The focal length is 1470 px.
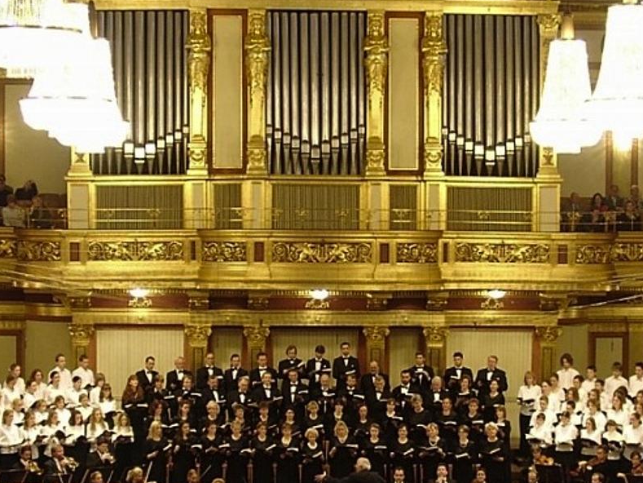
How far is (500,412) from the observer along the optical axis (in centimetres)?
1745

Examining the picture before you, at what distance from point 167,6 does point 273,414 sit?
633 cm

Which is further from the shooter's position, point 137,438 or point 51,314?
point 51,314

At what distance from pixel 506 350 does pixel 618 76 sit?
39.9ft

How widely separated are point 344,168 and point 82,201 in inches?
143

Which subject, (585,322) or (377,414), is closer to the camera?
(377,414)

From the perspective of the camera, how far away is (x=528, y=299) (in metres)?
20.9

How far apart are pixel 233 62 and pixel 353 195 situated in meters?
2.49

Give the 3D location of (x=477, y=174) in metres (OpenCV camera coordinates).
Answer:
(2.19, -0.94, 20.61)

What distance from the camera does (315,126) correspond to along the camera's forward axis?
20441 millimetres

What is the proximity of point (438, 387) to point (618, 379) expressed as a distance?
2.49 metres

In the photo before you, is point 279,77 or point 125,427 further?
point 279,77

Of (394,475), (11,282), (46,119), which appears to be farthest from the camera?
(11,282)

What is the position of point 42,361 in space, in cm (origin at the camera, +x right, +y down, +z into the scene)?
(-410, 177, 2159)

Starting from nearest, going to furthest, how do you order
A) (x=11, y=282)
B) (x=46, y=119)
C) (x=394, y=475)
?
(x=46, y=119), (x=394, y=475), (x=11, y=282)

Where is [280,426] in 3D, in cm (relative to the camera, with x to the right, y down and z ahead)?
(-46, 210, 1664)

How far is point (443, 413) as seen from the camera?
17172 mm

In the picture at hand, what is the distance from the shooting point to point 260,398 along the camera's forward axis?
17.8 meters

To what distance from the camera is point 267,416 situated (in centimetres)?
1697

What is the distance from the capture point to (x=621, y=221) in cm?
2092

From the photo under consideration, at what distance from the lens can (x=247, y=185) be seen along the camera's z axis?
66.4ft

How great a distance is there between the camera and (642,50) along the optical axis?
9.15 m

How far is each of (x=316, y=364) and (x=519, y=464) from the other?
117 inches
